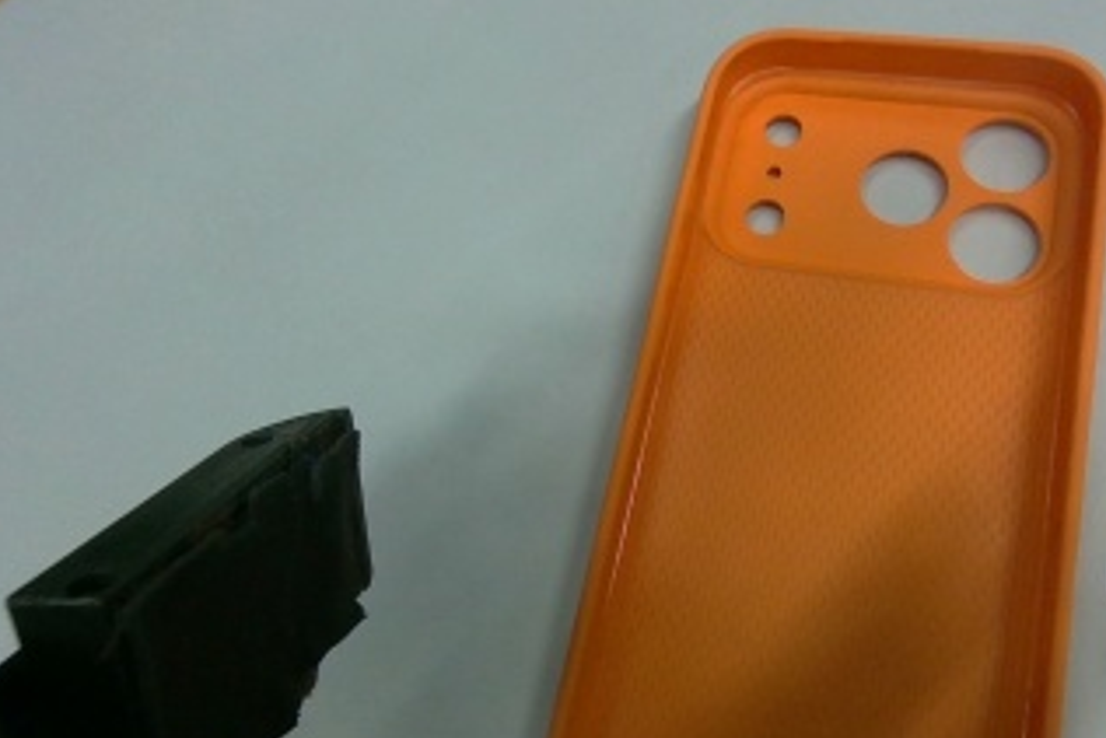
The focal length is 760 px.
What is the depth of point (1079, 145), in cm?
14.4
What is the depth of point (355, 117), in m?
0.179
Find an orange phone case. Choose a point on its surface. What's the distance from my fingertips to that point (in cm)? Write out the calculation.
Where the fingertips would meet: at (733, 464), depth ≈ 11.4 cm
Orange phone case: at (855, 449), depth ≈ 13.5 cm
Forward = object depth - fingertip depth = 13.5 - 11.4 = 2.1 cm
Right of the fingertips ≈ 2.4 cm
Down from the fingertips ≈ -0.1 cm
Straight-line distance = √(forward² + right² + down²) = √(2.1² + 2.4² + (-0.1)²) = 3.2 cm
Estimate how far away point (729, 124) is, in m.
0.155
